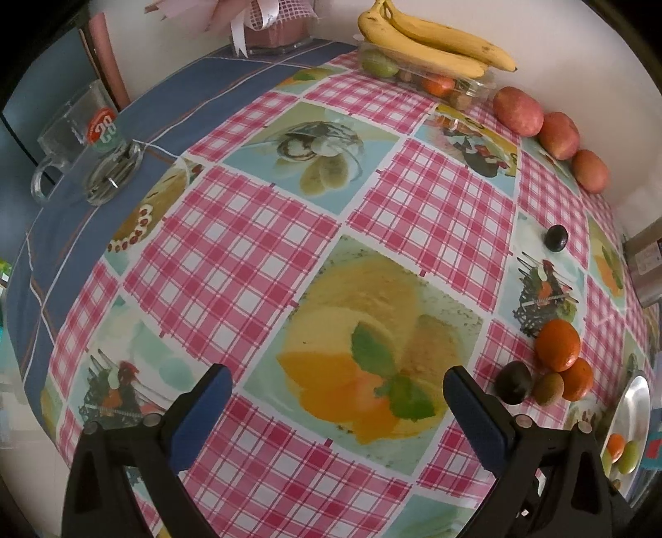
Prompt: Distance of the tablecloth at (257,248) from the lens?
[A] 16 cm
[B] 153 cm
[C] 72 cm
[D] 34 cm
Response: A

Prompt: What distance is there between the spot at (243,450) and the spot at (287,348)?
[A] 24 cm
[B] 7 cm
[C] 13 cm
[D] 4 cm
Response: B

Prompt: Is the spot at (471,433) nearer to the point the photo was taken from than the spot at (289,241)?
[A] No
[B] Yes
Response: B

